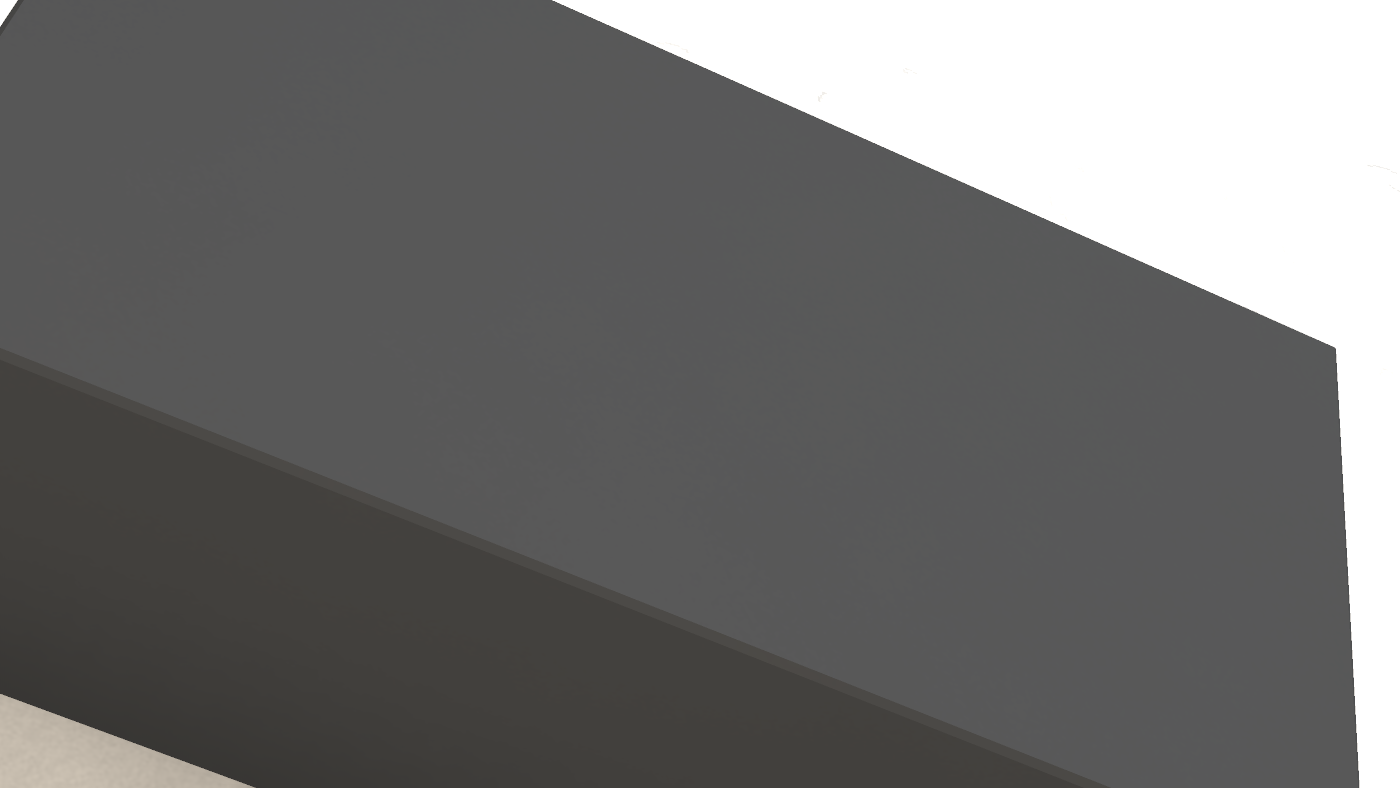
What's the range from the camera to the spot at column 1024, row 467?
About 27.0 centimetres

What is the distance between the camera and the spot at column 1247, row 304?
About 41.6 centimetres

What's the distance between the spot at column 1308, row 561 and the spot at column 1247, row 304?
About 14.5 centimetres

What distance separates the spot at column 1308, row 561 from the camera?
About 28.0 centimetres

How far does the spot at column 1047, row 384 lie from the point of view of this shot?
About 28.1 centimetres

